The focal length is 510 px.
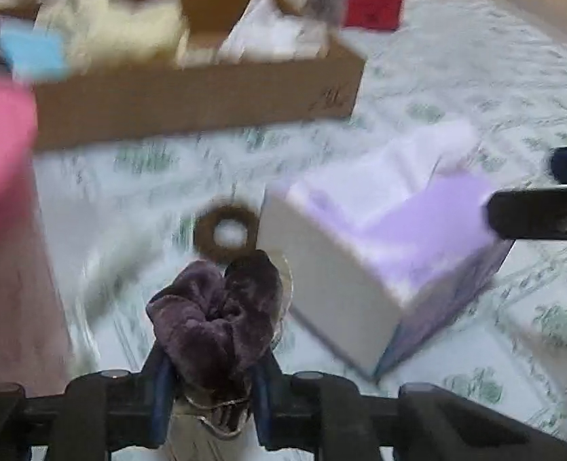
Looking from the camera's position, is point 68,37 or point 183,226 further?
point 68,37

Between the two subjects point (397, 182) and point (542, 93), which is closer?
point (397, 182)

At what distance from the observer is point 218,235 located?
0.310 m

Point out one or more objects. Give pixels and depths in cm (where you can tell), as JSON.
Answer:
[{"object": "dark purple velvet scrunchie", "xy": [212, 315], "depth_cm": 14.0}, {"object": "small dark ring", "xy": [224, 235]}]

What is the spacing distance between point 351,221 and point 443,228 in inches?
1.98

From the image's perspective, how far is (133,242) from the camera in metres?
0.300

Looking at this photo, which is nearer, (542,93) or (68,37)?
(68,37)

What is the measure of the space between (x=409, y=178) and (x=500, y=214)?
0.275 feet

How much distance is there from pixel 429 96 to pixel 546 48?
0.568 m

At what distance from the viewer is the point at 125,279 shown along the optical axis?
0.277 meters

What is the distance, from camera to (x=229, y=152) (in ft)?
1.284

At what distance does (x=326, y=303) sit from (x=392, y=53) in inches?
18.15

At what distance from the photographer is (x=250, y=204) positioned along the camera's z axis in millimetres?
344

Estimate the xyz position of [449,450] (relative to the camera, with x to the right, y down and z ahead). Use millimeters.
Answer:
(27, 35, 73)

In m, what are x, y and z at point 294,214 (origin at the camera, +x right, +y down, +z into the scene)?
(0.005, -0.008, 0.248)

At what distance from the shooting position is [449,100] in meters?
0.539

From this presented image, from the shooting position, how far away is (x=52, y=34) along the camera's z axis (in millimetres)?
366

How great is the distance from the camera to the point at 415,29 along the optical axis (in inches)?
28.90
